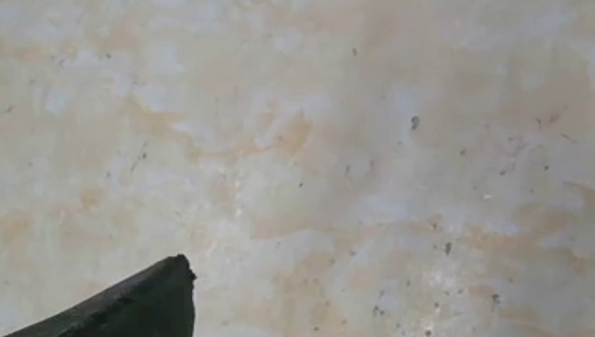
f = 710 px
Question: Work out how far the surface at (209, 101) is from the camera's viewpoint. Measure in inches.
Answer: 13.9

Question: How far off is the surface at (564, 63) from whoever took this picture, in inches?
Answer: 11.2

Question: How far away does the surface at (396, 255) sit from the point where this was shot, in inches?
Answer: 12.0

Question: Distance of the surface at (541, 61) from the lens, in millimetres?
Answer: 289

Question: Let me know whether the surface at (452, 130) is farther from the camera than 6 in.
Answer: yes

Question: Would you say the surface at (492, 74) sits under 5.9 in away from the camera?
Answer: no

